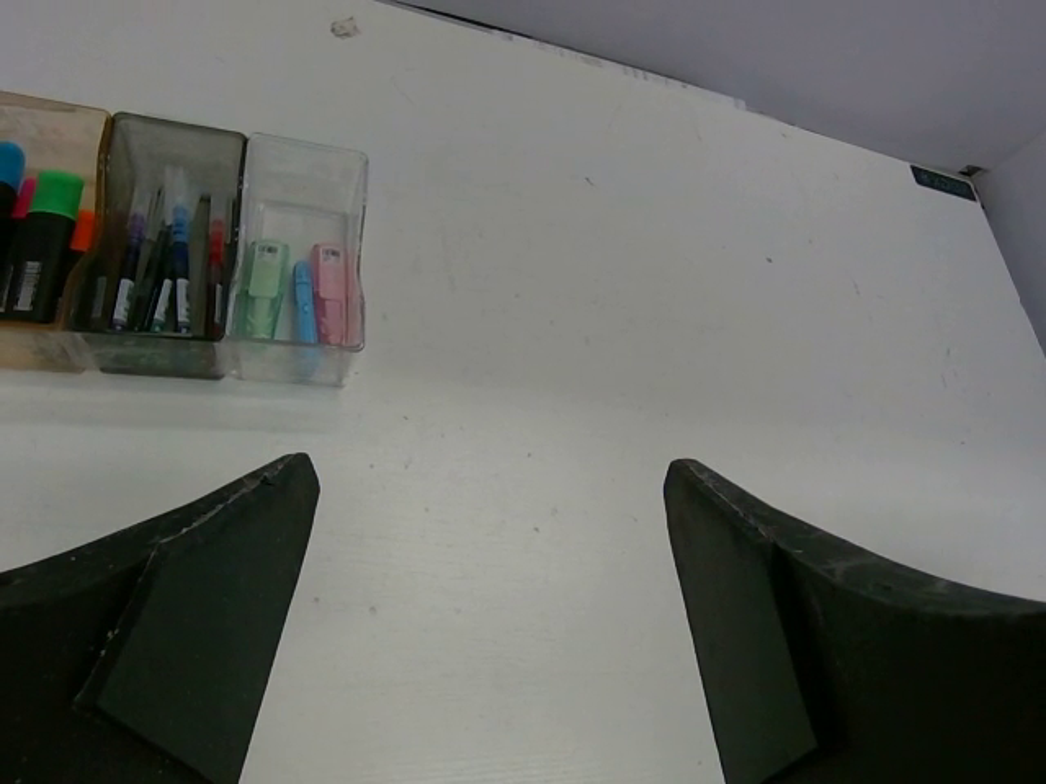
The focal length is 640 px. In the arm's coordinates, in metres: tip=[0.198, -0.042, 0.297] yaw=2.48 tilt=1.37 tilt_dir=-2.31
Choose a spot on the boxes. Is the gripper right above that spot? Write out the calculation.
Boxes: pixel (214, 358)
Spot straight below the gripper: (339, 626)
Error right in the picture ≈ -0.097 m
Error up in the picture ≈ 0.146 m
Picture right, in the arm's axes = (cos(yaw), sin(yaw)) = (cos(2.48), sin(2.48)) = (-0.789, 0.614)
Picture up, in the arm's axes = (-sin(yaw), cos(yaw)) = (-0.614, -0.789)
Move = error right × picture right + error up × picture up = -0.097 × (-0.789, 0.614) + 0.146 × (-0.614, -0.789) = (-0.013, -0.175) m
Target = tip + move = (0.198, -0.042) + (-0.013, -0.175) = (0.185, -0.217) m
Distance to move = √((-0.013)² + (-0.175)²) = 0.175 m
Lined up (within 0.02 m)? 0.175 ≥ 0.02, so no
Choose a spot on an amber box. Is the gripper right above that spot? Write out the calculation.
Amber box: pixel (49, 120)
Spot straight below the gripper: (339, 626)
Error right in the picture ≈ -0.223 m
Error up in the picture ≈ 0.285 m
Picture right, in the arm's axes = (cos(yaw), sin(yaw)) = (cos(2.48), sin(2.48)) = (-0.789, 0.614)
Picture up, in the arm's axes = (-sin(yaw), cos(yaw)) = (-0.614, -0.789)
Move = error right × picture right + error up × picture up = -0.223 × (-0.789, 0.614) + 0.285 × (-0.614, -0.789) = (0.001, -0.362) m
Target = tip + move = (0.198, -0.042) + (0.001, -0.362) = (0.199, -0.404) m
Distance to move = √(0.001² + (-0.362)²) = 0.362 m
Lined up (within 0.02 m)? 0.362 ≥ 0.02, so no
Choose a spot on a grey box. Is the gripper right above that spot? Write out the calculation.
Grey box: pixel (172, 138)
Spot straight below the gripper: (339, 626)
Error right in the picture ≈ -0.154 m
Error up in the picture ≈ 0.293 m
Picture right, in the arm's axes = (cos(yaw), sin(yaw)) = (cos(2.48), sin(2.48)) = (-0.789, 0.614)
Picture up, in the arm's axes = (-sin(yaw), cos(yaw)) = (-0.614, -0.789)
Move = error right × picture right + error up × picture up = -0.154 × (-0.789, 0.614) + 0.293 × (-0.614, -0.789) = (-0.058, -0.326) m
Target = tip + move = (0.198, -0.042) + (-0.058, -0.326) = (0.140, -0.368) m
Distance to move = √((-0.058)² + (-0.326)²) = 0.331 m
Lined up (within 0.02 m)? 0.331 ≥ 0.02, so no
